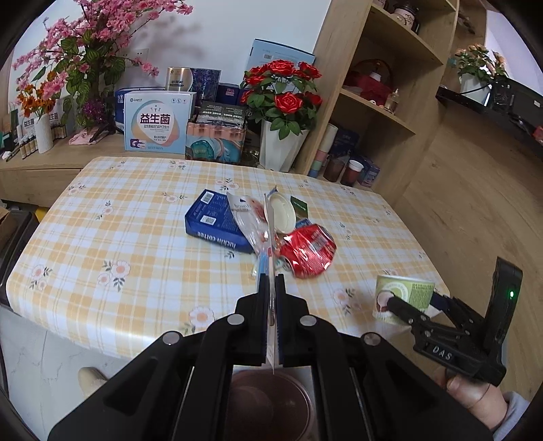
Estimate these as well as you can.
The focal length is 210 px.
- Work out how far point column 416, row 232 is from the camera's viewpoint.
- Estimated at 0.78 m.
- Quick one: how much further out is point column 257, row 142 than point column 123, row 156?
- About 0.34 m.
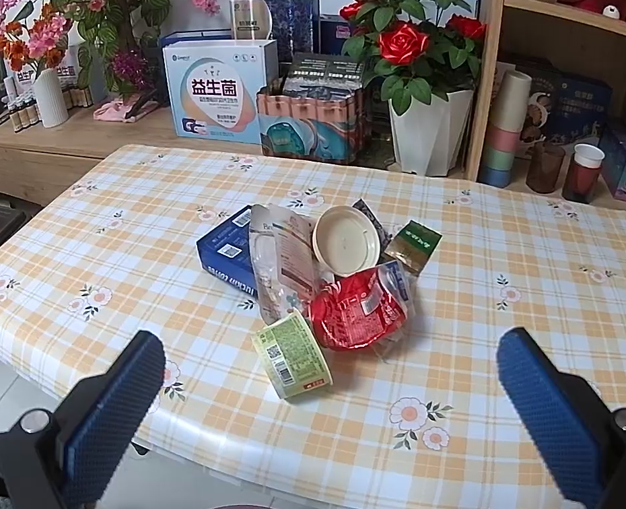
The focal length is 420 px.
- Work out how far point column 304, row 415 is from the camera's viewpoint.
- Estimated at 0.40 m.
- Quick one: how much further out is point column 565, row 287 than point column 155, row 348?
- About 0.41 m.
